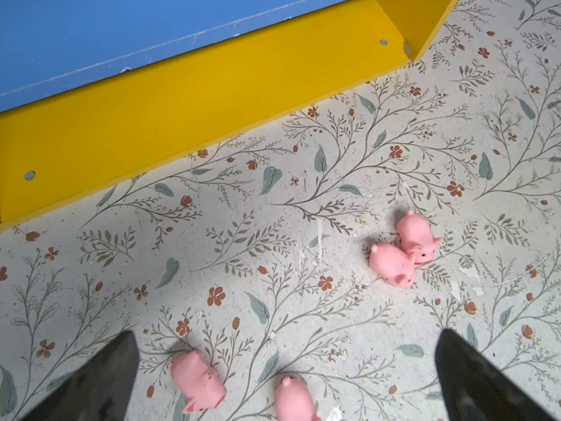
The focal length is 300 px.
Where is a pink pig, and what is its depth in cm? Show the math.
Location: (198, 382)
Opposite edges: (177, 387), (217, 374)
Size in pixels = sqrt((217 - 177)^2 + (387 - 374)^2) = 42 px
True size: about 3.1 cm
Depth = focal length * true size / size in pixels = 300 * 3.1 / 42 = 22.1 cm
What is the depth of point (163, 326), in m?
0.268
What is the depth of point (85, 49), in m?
0.193
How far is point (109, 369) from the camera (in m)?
0.079
